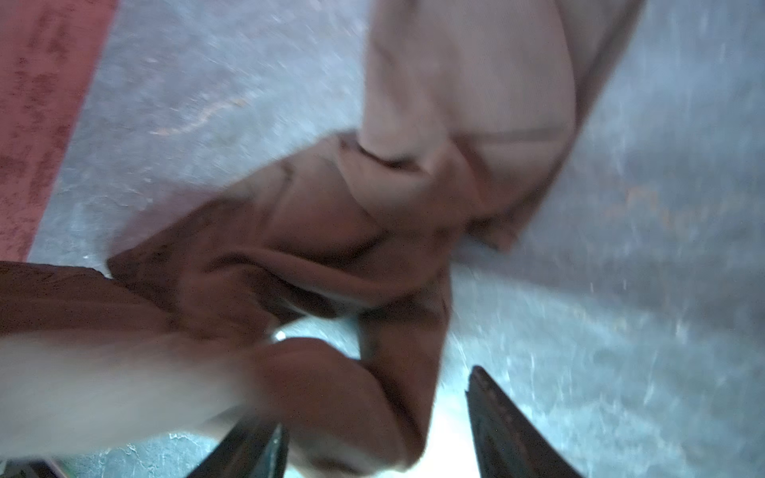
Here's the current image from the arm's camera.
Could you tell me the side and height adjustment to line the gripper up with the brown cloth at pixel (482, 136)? It needs 80 millimetres to the right and 57 millimetres up.
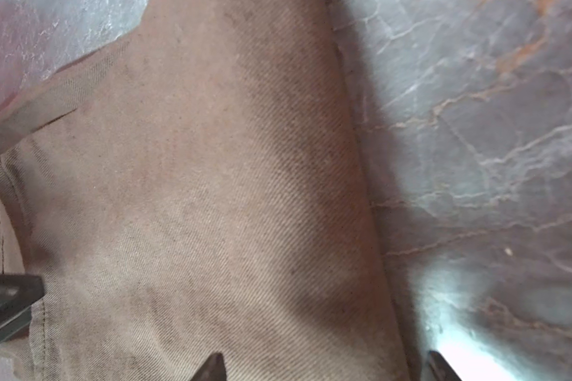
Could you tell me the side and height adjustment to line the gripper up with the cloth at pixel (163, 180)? It needs 69 millimetres to the left and 20 millimetres up.
